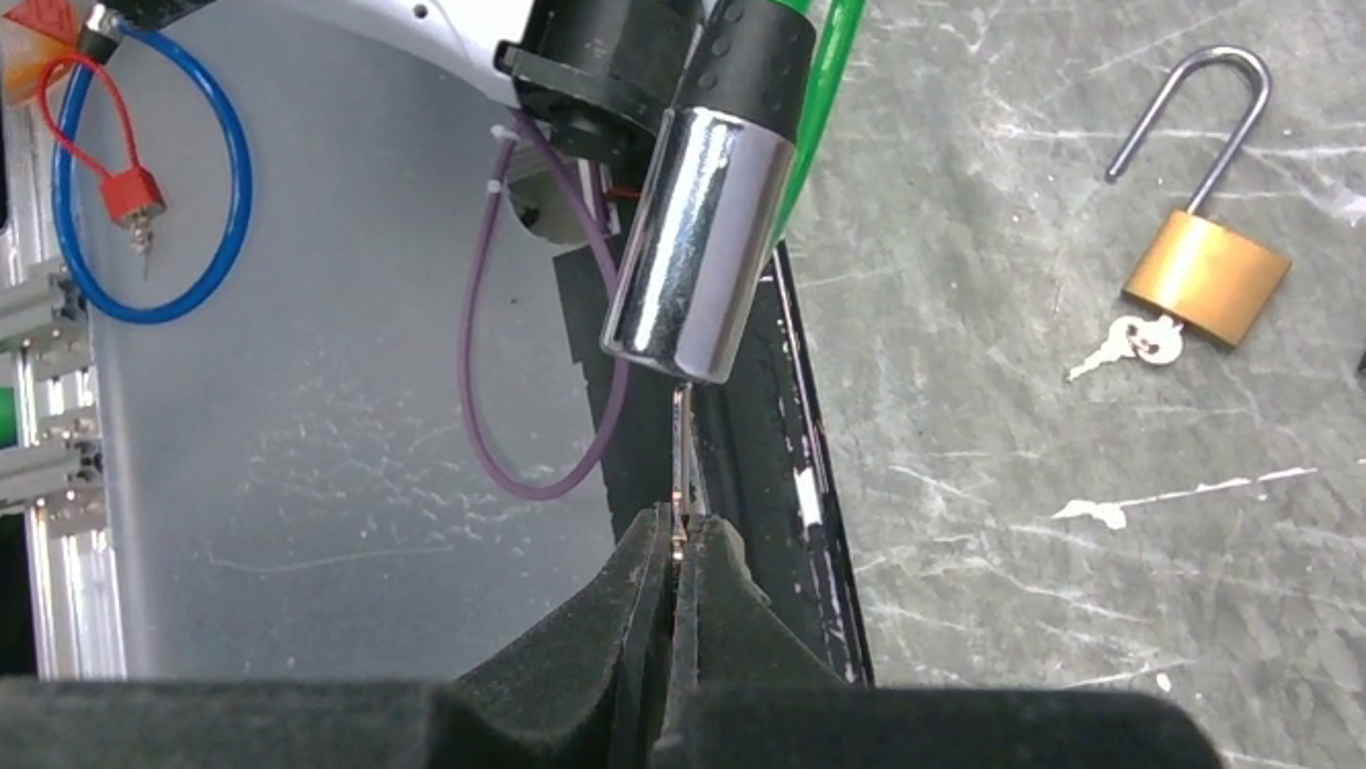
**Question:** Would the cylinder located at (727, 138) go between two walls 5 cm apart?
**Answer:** yes

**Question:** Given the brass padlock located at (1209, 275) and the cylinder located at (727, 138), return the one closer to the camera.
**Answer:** the cylinder

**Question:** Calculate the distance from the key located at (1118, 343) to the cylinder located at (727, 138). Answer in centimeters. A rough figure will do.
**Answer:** 35 cm

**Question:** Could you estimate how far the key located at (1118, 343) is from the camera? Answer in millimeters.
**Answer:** 429 mm

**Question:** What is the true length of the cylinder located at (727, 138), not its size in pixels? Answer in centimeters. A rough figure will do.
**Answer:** 6 cm

